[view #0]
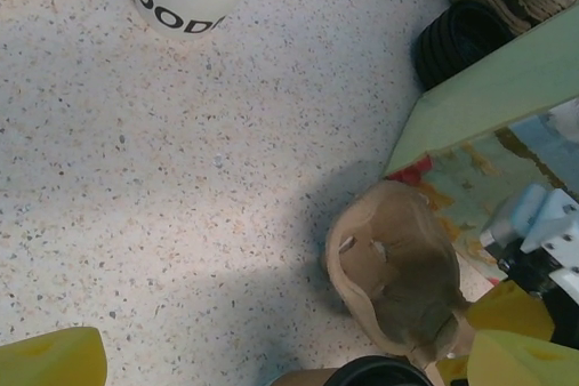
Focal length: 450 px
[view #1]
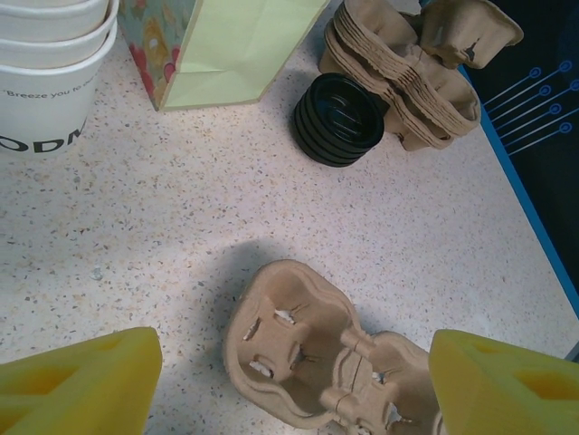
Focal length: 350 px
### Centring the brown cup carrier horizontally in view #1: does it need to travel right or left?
left

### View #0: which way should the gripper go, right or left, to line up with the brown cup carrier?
right

